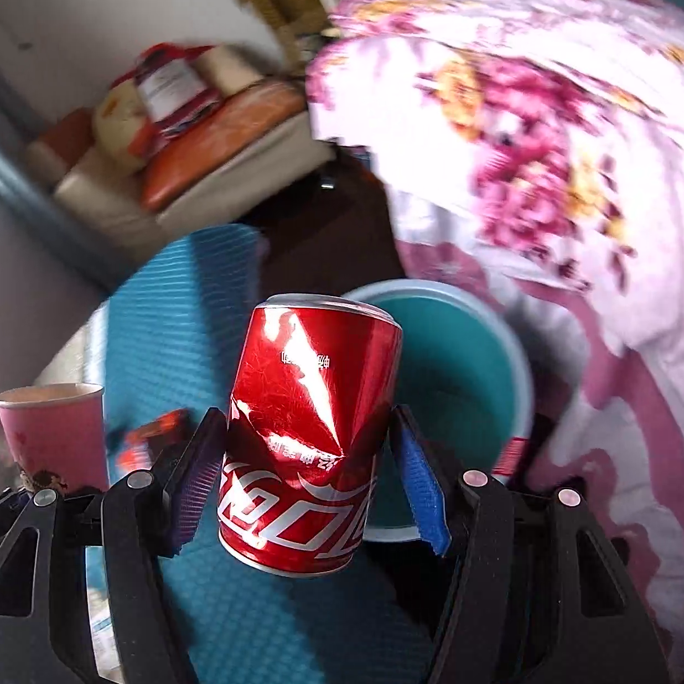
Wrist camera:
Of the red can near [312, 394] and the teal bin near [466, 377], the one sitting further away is the teal bin.
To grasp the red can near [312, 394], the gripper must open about 2.0 inches.
